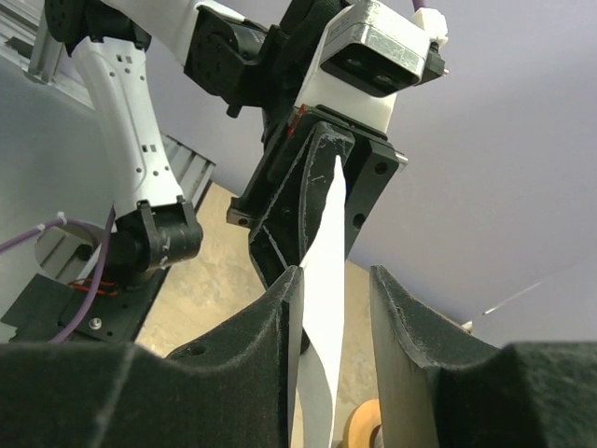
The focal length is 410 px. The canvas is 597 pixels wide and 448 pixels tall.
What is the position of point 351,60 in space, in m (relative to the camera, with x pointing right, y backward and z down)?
(0.026, -0.196, -0.079)

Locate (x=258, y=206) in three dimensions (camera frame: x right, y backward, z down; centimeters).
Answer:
(-2.4, -26.2, -1.1)

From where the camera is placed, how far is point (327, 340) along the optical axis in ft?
0.546

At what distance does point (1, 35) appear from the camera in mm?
685

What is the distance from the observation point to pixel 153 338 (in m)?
0.538

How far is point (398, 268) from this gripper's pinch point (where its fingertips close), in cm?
79.2

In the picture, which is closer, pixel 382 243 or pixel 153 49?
pixel 153 49

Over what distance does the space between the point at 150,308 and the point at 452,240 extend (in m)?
0.595

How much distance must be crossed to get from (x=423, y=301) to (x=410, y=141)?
445mm

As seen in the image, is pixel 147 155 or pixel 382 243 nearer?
pixel 147 155

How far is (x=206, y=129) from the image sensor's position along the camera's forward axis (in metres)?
0.751

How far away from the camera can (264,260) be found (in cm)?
25.8

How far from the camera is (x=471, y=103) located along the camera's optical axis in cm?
63.5

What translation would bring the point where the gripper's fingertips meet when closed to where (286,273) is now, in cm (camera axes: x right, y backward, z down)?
(-1.8, 1.4, -0.2)

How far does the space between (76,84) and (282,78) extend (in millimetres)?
546

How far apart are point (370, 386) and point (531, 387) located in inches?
28.27

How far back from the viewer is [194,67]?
0.344 meters

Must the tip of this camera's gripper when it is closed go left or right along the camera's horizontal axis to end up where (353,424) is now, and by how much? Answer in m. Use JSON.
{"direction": "right", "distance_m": 0.048}

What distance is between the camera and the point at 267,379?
0.075 m

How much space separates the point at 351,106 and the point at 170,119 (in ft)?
1.947

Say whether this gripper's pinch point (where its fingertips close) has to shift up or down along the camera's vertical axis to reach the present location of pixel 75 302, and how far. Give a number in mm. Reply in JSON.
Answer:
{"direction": "down", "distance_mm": 75}

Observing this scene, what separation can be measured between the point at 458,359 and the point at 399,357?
0.039ft

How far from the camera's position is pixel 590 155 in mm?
659

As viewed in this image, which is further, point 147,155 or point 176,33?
point 147,155

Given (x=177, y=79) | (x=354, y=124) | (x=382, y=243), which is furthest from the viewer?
(x=382, y=243)

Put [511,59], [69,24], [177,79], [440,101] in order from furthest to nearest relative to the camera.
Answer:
1. [177,79]
2. [440,101]
3. [511,59]
4. [69,24]

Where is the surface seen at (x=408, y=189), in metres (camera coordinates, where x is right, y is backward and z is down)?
(0.212, -0.765, -0.067)
